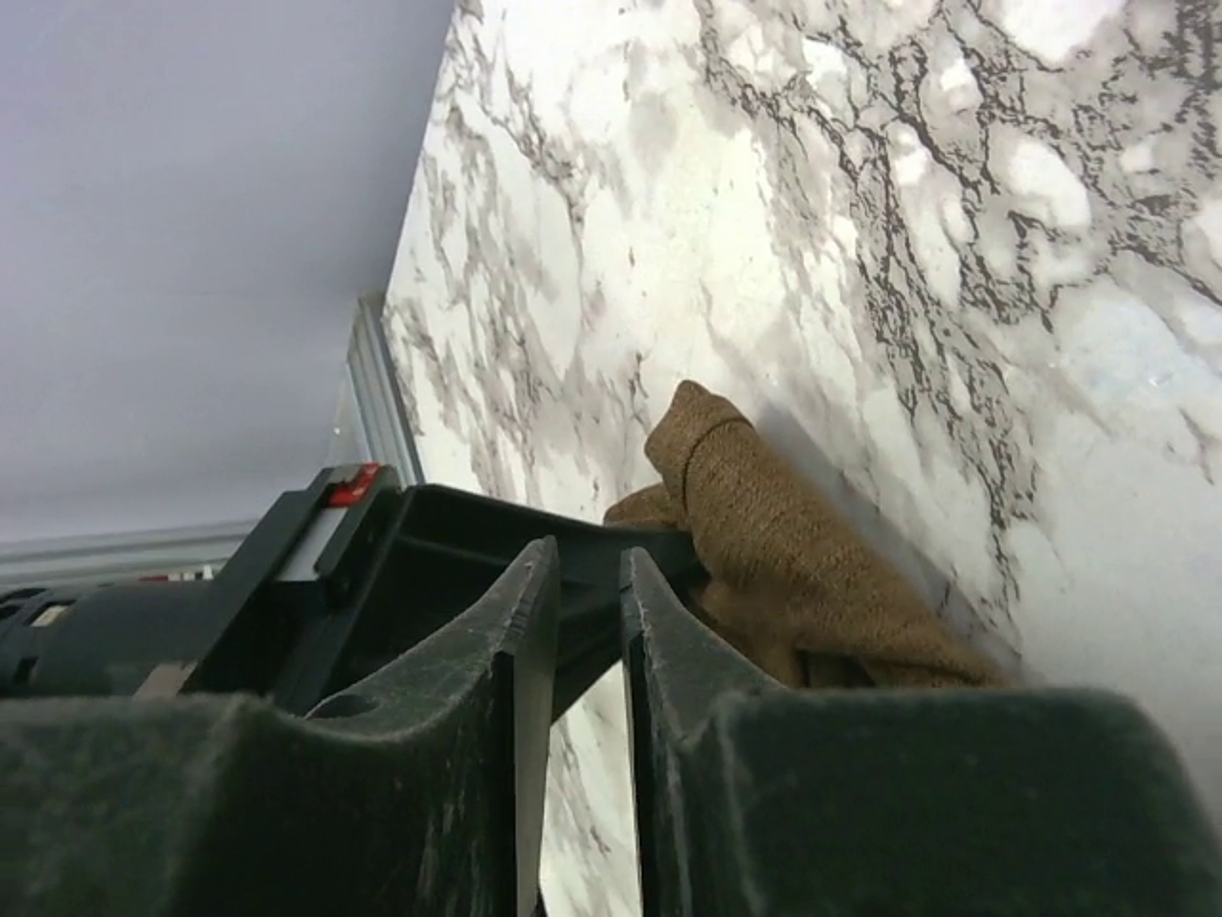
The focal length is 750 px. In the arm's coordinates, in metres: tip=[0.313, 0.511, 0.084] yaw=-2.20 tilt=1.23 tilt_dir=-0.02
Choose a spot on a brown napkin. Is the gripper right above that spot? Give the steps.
Brown napkin: pixel (799, 597)
Spot straight below the gripper: (739, 548)
Error right in the image ≈ 0.013 m
Error up in the image ≈ -0.009 m
Image right, in the arm's axes = (cos(yaw), sin(yaw)) = (cos(-2.20), sin(-2.20)) = (-0.589, -0.808)
Image up, in the arm's axes = (-sin(yaw), cos(yaw)) = (0.808, -0.589)
Move = error right × image right + error up × image up = 0.013 × (-0.589, -0.808) + (-0.009) × (0.808, -0.589) = (-0.015, -0.005) m
Target = tip + move = (0.313, 0.511) + (-0.015, -0.005) = (0.298, 0.506) m
Distance to move = √((-0.015)² + (-0.005)²) = 0.016 m
Lined up (within 0.02 m)? 0.016 < 0.02, so yes
